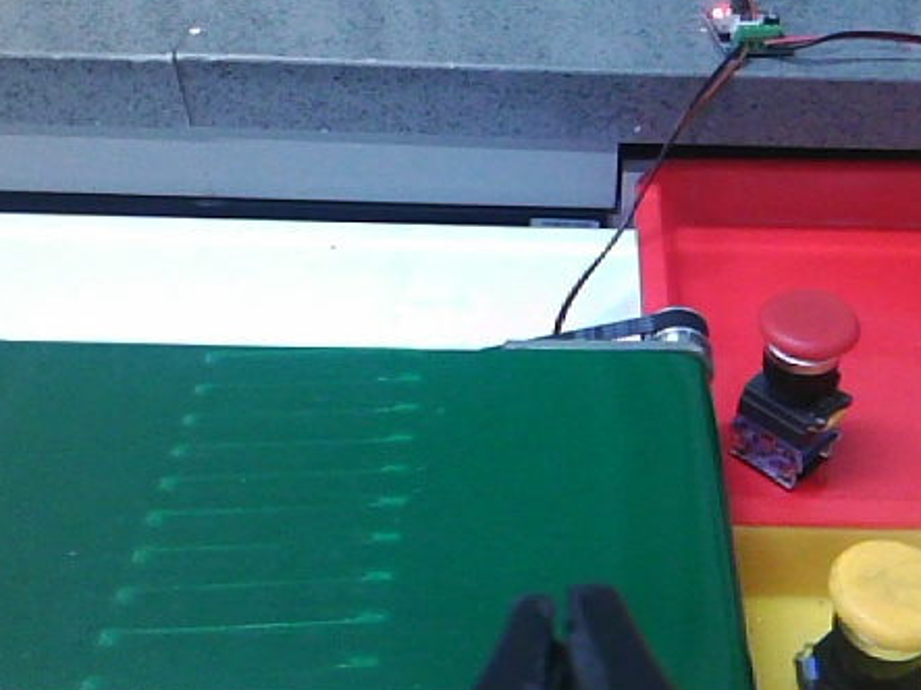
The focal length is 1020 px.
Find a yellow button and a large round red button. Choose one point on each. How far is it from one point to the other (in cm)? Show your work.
Yellow button: pixel (897, 599), depth ≈ 29.4 cm
Large round red button: pixel (807, 325), depth ≈ 38.4 cm
Gap in the image plane ≈ 8.5 cm
Depth gap = 38.4 − 29.4 = 9.0 cm
Total distance = √(gap in the image plane² + depth gap²) = √(8.5² + 9.0²) = 12.4 cm
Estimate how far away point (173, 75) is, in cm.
50.7
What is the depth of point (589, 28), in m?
0.535
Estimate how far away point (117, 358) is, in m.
0.378
